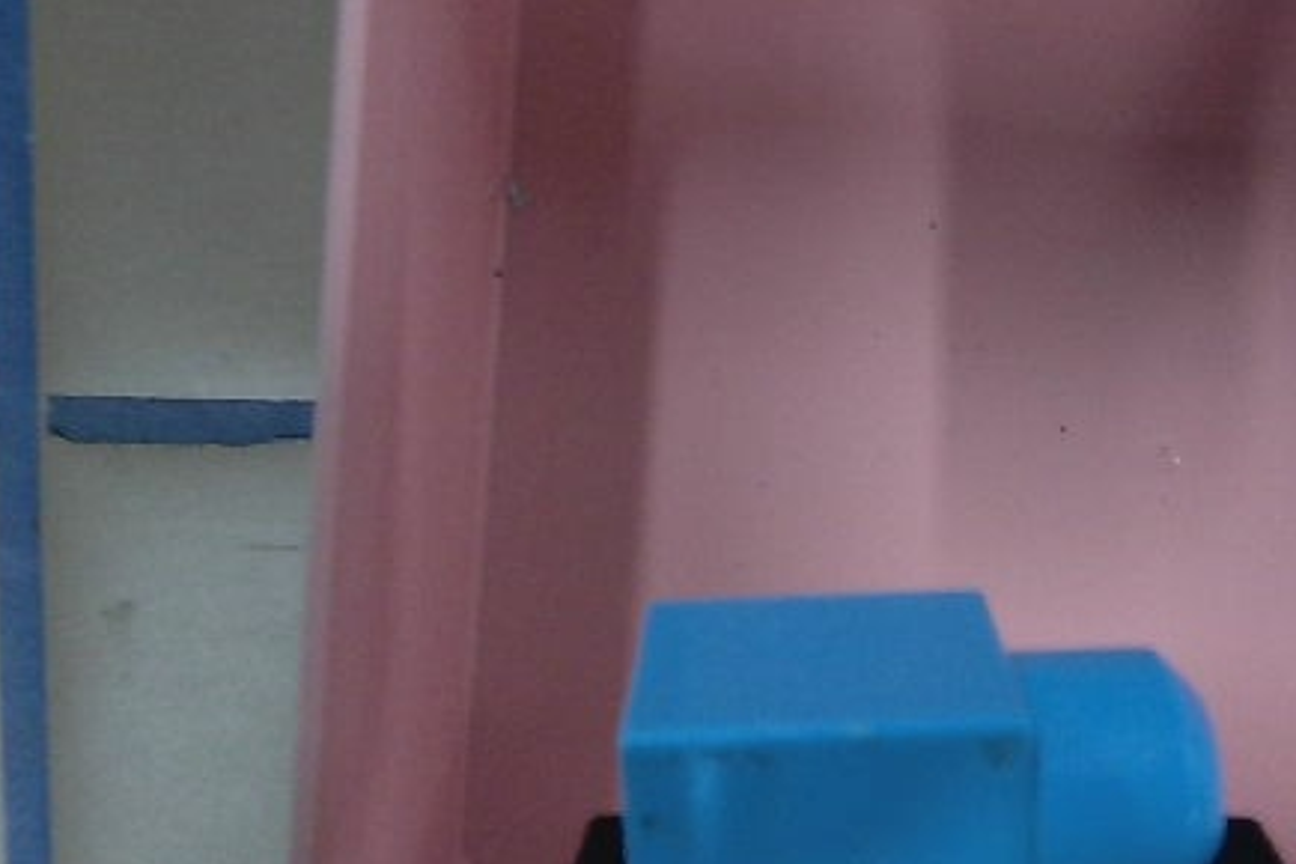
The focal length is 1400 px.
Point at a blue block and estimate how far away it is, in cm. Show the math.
Position in the image: (826, 752)
Edges: (627, 840), (1029, 840)
Span in pixels = 1029 - 627 = 402 px
True span ≈ 3.7 cm
Distance from the camera = focal length · true span / span in pixels = 1400 · 3.7 / 402 = 12.9 cm
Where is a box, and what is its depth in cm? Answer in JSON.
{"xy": [1151, 186], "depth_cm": 30.7}
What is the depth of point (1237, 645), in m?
0.331
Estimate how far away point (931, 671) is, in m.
0.135
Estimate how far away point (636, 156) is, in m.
0.295
